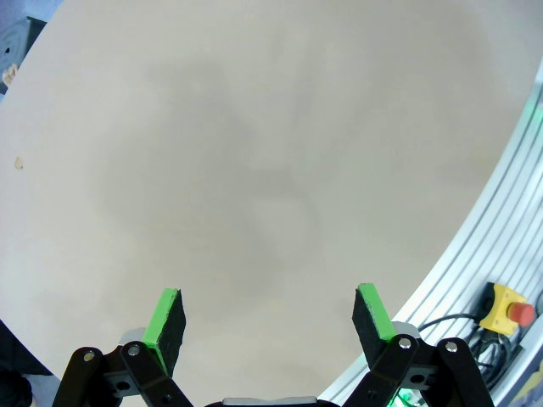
Give me the depth of point column 392, row 142.
[A] 0.563m
[B] 0.159m
[C] 0.300m
[C] 0.300m
Give me the depth of point column 416, row 147.
[A] 0.185m
[B] 0.299m
[B] 0.299m
Estimate the distance that separates point column 68, row 257 and point column 392, row 142.
[A] 0.709m
[B] 0.400m
[B] 0.400m
Distance of point column 215, row 50 relative to point column 416, row 147?
[A] 1.074m
[B] 0.112m
[C] 0.506m
[D] 0.238m
[D] 0.238m
What's the depth of point column 343, row 24 in this frame?
[A] 0.171m
[B] 0.289m
[C] 0.819m
[D] 0.486m
[B] 0.289m
Estimate the distance from the camera to point column 215, row 50.
[A] 0.074m
[B] 0.589m
[C] 0.295m
[D] 0.148m
[C] 0.295m
